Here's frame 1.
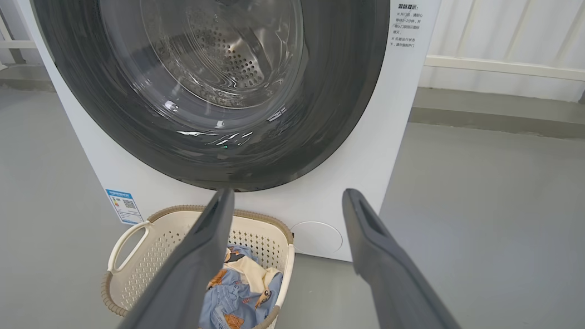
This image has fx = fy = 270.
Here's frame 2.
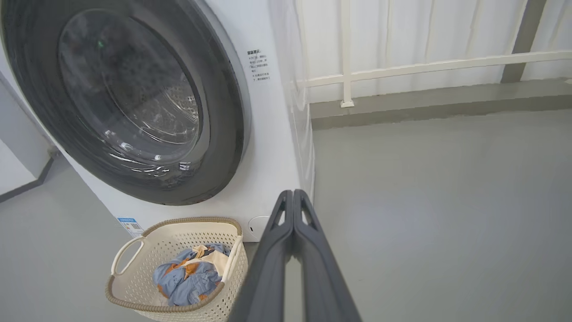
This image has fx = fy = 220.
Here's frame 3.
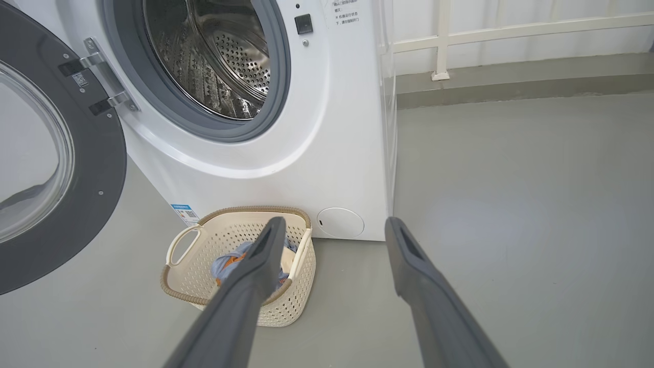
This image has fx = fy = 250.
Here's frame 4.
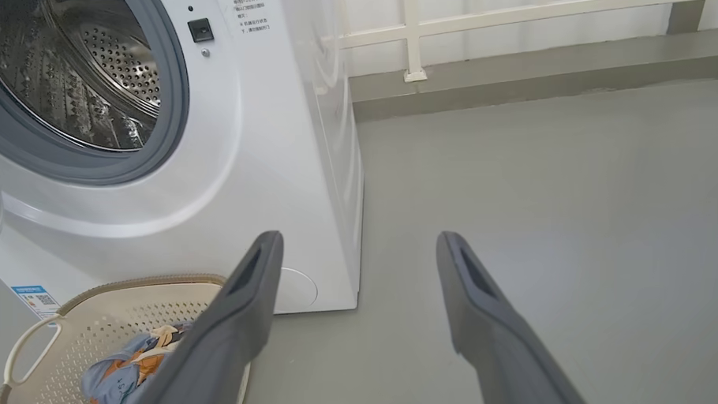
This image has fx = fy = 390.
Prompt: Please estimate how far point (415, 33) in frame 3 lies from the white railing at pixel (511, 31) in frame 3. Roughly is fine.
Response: approx. 344 mm

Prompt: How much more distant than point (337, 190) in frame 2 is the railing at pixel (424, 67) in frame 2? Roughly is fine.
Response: approx. 283 mm

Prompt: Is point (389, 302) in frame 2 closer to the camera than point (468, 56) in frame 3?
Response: yes

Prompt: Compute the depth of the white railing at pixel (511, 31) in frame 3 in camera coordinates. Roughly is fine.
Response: approx. 908 mm

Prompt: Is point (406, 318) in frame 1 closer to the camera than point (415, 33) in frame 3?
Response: yes

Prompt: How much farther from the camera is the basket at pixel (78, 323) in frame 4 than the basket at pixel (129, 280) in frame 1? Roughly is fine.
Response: 113 mm

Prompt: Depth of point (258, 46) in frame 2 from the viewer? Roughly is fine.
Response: approx. 331 mm

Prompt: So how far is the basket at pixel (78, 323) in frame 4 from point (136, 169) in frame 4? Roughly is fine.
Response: approx. 260 mm

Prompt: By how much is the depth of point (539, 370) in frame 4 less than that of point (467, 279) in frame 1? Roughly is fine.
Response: 511 mm

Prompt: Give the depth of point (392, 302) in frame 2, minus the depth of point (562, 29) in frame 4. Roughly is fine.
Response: -775 mm

